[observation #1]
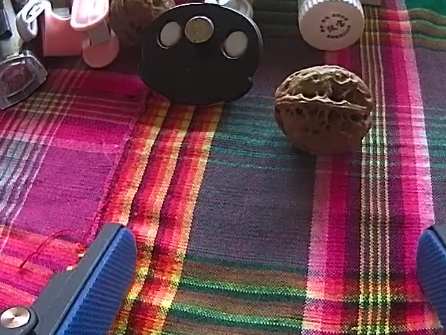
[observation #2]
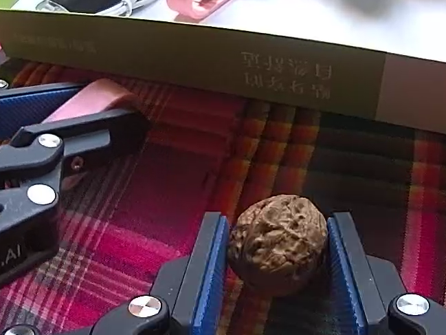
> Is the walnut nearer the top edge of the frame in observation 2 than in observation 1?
no
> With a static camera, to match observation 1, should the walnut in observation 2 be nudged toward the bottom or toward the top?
toward the top
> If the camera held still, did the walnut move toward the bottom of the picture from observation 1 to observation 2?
yes
